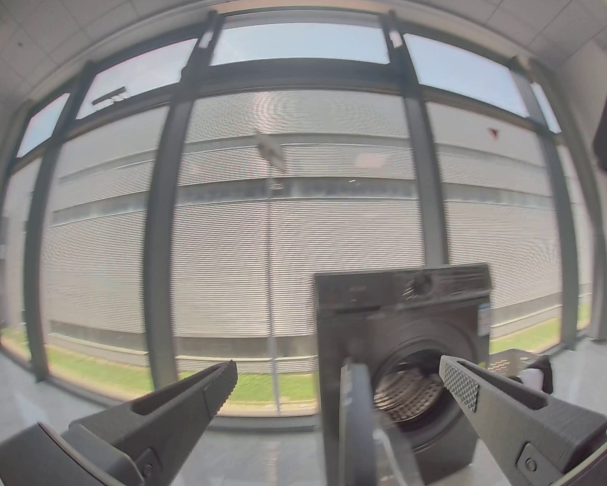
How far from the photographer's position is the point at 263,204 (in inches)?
46.04

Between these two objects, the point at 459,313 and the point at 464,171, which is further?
the point at 464,171

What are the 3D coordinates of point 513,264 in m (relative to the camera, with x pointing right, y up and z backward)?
(1.401, -0.135, -1.057)

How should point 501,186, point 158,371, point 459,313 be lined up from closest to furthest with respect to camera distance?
point 459,313 < point 158,371 < point 501,186

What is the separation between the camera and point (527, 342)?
3.228ft

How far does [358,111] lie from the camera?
124.2 centimetres

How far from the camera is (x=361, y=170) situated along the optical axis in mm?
1185

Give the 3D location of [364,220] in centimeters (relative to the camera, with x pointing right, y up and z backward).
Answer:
(32.5, 12.6, -114.0)

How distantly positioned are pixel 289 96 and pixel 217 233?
0.969m

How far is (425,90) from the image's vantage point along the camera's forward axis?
3.761 ft

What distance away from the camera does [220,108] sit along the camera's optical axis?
1.259m

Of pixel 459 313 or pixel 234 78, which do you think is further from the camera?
pixel 234 78

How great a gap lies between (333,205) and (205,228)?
70.4cm

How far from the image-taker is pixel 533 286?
103.6 centimetres

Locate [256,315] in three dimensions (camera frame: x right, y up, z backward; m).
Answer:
(-0.247, -0.366, -1.084)

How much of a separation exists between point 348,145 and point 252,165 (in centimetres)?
56.5

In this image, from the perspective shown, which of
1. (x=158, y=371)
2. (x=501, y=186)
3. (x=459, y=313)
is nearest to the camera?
(x=459, y=313)

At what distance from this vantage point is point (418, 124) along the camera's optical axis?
43.35 inches

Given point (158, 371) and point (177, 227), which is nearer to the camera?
point (158, 371)

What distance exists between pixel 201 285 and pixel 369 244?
0.921m

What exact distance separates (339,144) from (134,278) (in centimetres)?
142.1

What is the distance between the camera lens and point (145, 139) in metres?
1.182

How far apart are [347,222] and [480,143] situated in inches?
47.65
